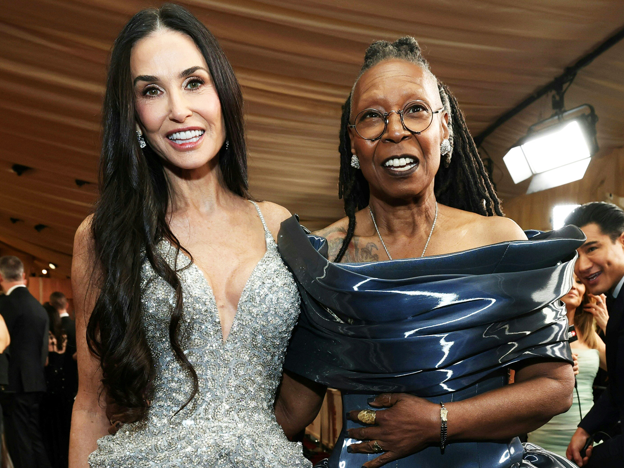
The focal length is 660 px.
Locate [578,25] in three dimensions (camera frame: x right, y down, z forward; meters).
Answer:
(1.48, -1.16, 3.71)

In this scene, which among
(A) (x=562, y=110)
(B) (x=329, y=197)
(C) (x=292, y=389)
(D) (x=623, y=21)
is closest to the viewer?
(C) (x=292, y=389)

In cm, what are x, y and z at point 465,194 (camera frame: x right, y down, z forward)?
(43, -11, 186)

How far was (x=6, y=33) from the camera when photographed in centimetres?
391

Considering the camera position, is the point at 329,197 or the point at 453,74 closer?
the point at 453,74

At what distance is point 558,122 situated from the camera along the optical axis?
16.0 ft

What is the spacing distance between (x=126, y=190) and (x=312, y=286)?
20.6 inches

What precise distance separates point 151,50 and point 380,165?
61 centimetres

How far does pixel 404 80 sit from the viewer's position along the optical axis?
1649mm

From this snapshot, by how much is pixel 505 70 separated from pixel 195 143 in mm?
3202

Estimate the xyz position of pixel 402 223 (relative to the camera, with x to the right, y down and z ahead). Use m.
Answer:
(0.24, -0.03, 1.73)

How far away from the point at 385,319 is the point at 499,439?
14.7 inches

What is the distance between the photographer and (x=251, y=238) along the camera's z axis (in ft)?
5.61

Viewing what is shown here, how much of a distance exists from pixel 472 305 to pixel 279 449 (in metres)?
0.55

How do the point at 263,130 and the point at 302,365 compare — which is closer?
the point at 302,365

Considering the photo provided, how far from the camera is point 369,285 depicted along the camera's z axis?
1.49 meters

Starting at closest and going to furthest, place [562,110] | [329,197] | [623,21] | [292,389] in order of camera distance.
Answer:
[292,389]
[623,21]
[562,110]
[329,197]

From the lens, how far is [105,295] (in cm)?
149

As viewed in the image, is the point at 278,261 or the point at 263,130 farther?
the point at 263,130

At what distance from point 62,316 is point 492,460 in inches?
288

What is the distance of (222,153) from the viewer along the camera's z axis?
5.81 ft

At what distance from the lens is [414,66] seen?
1694mm

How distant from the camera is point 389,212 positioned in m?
1.74
